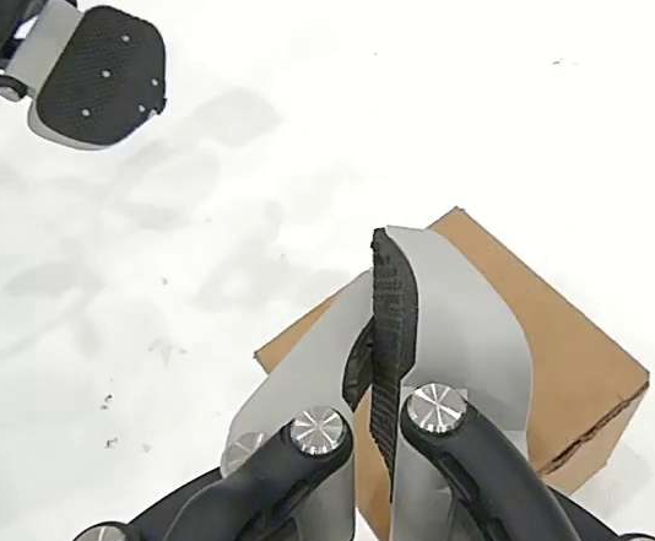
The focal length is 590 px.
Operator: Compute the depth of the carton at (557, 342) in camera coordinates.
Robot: ~6.1 in.
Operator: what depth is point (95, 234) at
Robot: ~13.7 in.
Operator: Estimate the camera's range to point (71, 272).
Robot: ~13.3 in.
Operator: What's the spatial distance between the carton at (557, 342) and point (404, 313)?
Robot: ~2.8 in.
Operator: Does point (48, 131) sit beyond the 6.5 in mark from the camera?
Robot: Yep.
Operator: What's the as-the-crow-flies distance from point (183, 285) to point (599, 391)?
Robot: ~8.7 in.
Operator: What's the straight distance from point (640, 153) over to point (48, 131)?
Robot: ~10.3 in.
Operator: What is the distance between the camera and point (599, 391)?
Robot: ~5.7 in.
